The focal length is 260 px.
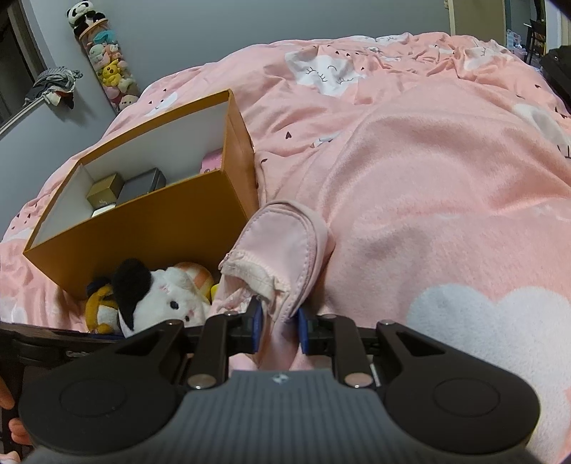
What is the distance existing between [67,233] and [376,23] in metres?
2.130

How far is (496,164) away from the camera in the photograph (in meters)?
0.127

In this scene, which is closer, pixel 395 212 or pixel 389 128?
pixel 395 212

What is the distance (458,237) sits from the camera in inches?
3.96

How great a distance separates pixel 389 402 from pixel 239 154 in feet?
0.848

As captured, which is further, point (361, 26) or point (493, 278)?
point (361, 26)

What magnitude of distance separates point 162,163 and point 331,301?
0.378 m

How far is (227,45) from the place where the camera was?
154.1 cm

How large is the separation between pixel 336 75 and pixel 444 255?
0.579 metres

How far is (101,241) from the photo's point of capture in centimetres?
22.2

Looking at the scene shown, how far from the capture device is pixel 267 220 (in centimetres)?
14.8

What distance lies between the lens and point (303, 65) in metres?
0.517

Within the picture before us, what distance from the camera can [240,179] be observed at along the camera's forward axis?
240 mm

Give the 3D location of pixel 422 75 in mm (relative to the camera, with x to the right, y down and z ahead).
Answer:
(330, -385, 473)

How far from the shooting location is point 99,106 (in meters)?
1.523

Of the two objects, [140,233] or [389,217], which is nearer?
[389,217]

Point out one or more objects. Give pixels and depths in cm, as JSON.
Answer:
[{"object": "box", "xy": [150, 217], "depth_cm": 21.1}, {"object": "pink fabric pouch", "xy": [281, 243], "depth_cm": 14.0}, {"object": "pink duvet", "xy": [428, 178], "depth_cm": 14.7}]

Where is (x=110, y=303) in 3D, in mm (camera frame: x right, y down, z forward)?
(-171, 64, 225)
